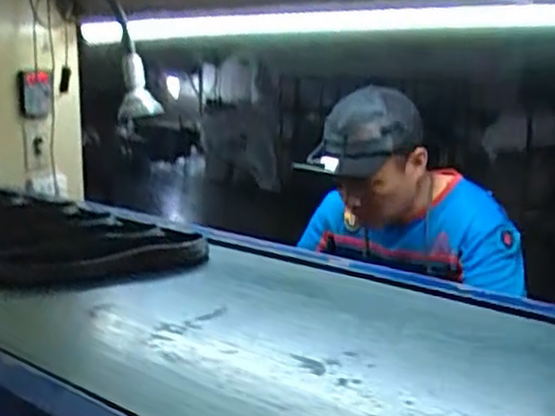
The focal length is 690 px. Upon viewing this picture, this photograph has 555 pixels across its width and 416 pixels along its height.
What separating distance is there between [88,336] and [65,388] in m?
0.13

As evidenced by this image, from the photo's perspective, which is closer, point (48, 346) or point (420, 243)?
point (48, 346)

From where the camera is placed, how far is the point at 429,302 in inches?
29.49

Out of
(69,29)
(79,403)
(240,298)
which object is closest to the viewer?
(79,403)

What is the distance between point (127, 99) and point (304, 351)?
84.1cm

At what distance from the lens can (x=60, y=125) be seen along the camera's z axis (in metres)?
1.54

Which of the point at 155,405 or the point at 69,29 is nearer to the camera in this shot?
the point at 155,405

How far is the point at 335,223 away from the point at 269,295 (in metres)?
0.61

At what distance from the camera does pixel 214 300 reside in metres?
0.78

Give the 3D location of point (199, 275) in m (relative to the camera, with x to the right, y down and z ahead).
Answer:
(-0.099, 0.086, 0.877)

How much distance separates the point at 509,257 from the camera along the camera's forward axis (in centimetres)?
122.6

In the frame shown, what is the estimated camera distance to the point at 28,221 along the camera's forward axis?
1161mm

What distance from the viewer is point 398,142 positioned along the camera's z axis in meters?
1.14

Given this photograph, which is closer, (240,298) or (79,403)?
(79,403)

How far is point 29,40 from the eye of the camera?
1.47 metres

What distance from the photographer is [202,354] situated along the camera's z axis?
0.62 m

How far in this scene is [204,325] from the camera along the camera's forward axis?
0.70 m

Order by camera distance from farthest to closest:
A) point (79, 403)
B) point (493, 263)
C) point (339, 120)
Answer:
point (493, 263)
point (339, 120)
point (79, 403)

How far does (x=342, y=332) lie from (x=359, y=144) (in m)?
0.51

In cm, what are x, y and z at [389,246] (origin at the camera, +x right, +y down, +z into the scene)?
(21.6, 7.3, 131.3)

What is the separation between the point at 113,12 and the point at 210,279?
63.3cm

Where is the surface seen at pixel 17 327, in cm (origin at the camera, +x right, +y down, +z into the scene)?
(-25.5, 11.7, 68.4)

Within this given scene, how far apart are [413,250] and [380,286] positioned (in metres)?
0.50
